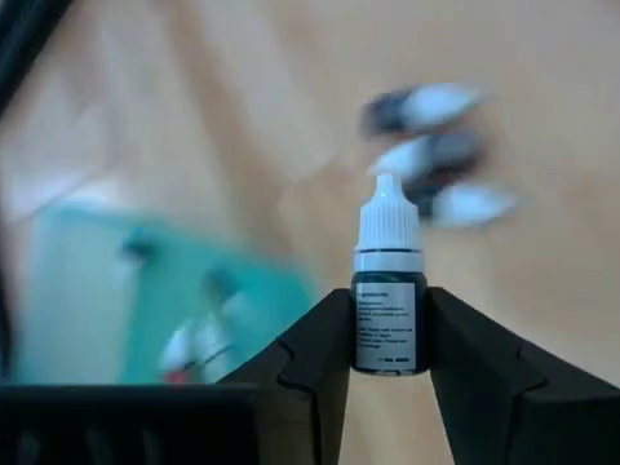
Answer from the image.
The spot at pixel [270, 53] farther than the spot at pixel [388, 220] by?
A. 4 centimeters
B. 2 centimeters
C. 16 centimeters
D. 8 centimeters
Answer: C
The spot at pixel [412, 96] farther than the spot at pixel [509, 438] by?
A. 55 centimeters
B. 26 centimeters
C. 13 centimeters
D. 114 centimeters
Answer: C
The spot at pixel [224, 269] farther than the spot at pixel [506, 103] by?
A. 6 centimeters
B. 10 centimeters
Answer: B
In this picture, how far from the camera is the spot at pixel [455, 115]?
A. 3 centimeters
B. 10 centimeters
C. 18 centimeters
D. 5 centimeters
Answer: C
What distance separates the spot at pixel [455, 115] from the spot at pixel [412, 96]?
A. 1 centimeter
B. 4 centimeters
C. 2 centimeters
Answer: C
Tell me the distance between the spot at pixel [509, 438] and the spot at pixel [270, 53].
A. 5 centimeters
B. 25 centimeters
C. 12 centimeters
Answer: B
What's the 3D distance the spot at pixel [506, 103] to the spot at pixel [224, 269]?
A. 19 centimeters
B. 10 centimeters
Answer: A
